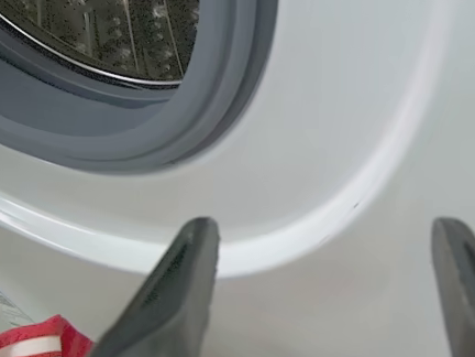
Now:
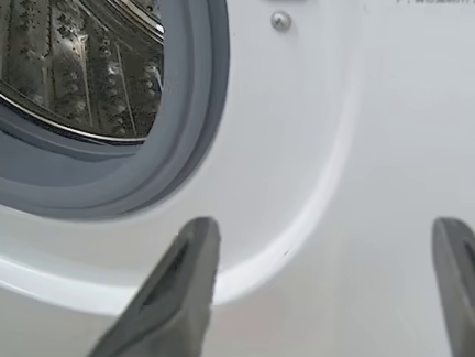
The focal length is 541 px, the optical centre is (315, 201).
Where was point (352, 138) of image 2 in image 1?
[444, 50]
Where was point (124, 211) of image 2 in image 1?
[167, 161]
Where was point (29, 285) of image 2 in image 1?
[77, 245]
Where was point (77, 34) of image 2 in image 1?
out of view
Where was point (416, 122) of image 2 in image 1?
out of view
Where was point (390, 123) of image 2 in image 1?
out of view
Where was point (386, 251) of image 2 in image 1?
out of view
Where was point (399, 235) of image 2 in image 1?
out of view
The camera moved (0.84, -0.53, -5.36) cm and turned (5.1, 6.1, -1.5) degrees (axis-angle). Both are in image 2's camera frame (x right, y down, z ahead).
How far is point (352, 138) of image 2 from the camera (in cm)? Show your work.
Match in image 1: (444, 50)
Lens distortion: small
With the camera's turn undone = (444, 50) rotated by (-5.1, -6.1, 1.5) degrees = (386, 106)
Disparity in x = 386 - 352 = 34 px
Pixels from centre = 386 - 315 = 71 px
Depth = (focal length · move right - pixels from centre · move ahead) / disparity = (541 · 0.84 - 71 · (-5.36)) / 34 = (454.44 - (-380.56)) / 34 = 835 / 34 = 24.6 cm
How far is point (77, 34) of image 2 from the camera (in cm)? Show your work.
Match in image 1: out of view, so can't triangulate
Depth ≈ 67.2 cm
